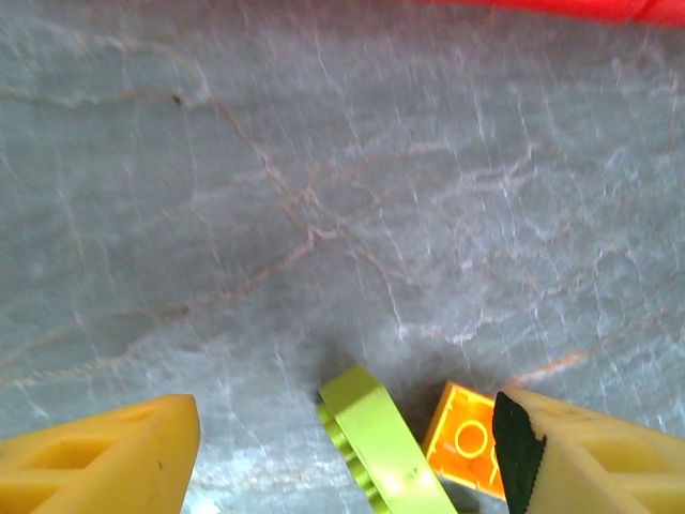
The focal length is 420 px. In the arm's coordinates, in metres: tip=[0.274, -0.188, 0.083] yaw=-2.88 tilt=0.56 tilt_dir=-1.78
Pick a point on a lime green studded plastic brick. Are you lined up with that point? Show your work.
Lime green studded plastic brick: pixel (360, 417)
Spot straight below the gripper: (295, 355)
Gap right in the picture ≈ 0.016 m
Gap up in the picture ≈ -0.016 m
Picture right, in the arm's axes = (cos(yaw), sin(yaw)) = (cos(-2.88), sin(-2.88)) = (-0.966, -0.259)
Picture up, in the arm's axes = (-sin(yaw), cos(yaw)) = (0.259, -0.966)
Move = gap right · picture right + gap up · picture up = 0.016 · (-0.966, -0.259) + (-0.016) · (0.259, -0.966) = (-0.020, 0.011) m
Target = tip + move = (0.274, -0.188) + (-0.020, 0.011) = (0.254, -0.177) m
Distance to move = √((-0.020)² + 0.011²) = 0.023 m
Lined up (within 0.02 m)? 0.023 ≥ 0.02, so no
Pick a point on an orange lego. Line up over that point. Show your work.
Orange lego: pixel (460, 439)
Spot straight below the gripper: (295, 355)
Gap right in the picture ≈ 0.058 m
Gap up in the picture ≈ -0.031 m
Picture right, in the arm's axes = (cos(yaw), sin(yaw)) = (cos(-2.88), sin(-2.88)) = (-0.966, -0.259)
Picture up, in the arm's axes = (-sin(yaw), cos(yaw)) = (0.259, -0.966)
Move = gap right · picture right + gap up · picture up = 0.058 · (-0.966, -0.259) + (-0.031) · (0.259, -0.966) = (-0.064, 0.015) m
Target = tip + move = (0.274, -0.188) + (-0.064, 0.015) = (0.210, -0.173) m
Distance to move = √((-0.064)² + 0.015²) = 0.066 m
Lined up already (within 0.02 m)? 0.066 ≥ 0.02, so no
